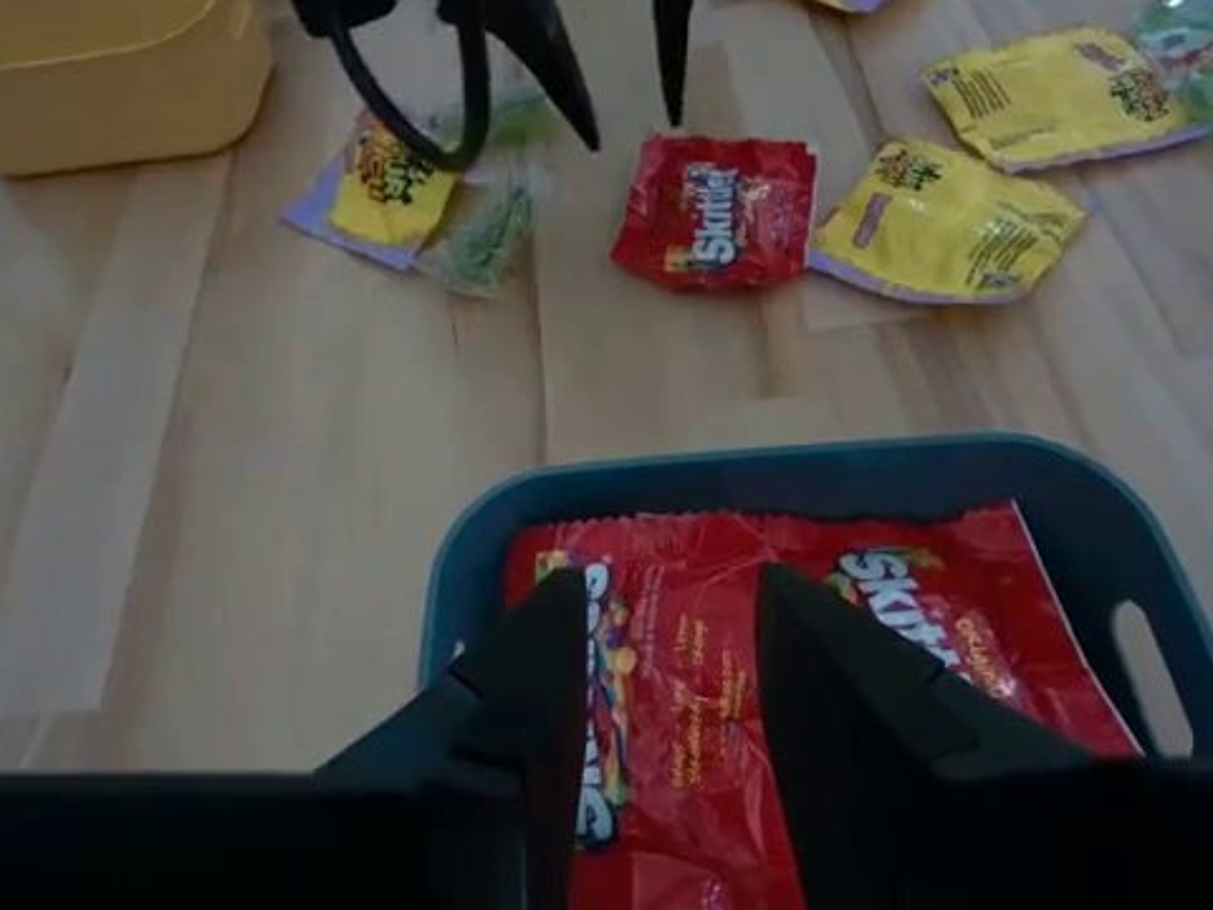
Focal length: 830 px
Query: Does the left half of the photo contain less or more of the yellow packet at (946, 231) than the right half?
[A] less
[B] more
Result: A
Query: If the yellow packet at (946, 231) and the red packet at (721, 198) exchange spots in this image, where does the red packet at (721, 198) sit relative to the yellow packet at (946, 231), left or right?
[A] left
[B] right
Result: B
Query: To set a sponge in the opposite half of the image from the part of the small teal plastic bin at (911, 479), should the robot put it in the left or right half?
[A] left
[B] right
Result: A
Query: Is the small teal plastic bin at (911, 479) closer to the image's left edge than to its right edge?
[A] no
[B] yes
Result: A
